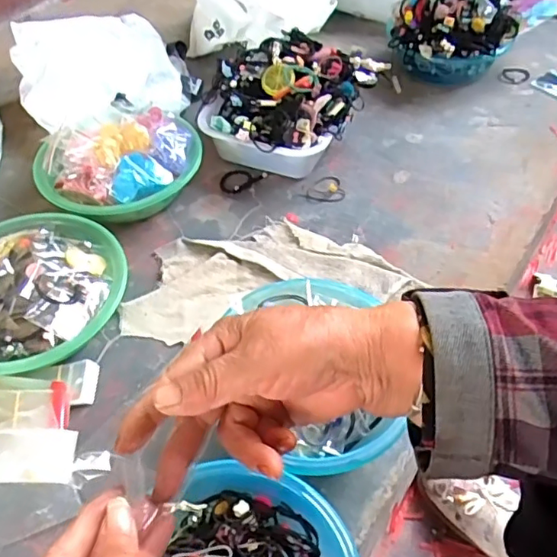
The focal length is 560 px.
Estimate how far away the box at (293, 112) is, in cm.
91.1
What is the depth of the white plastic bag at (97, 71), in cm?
98.9
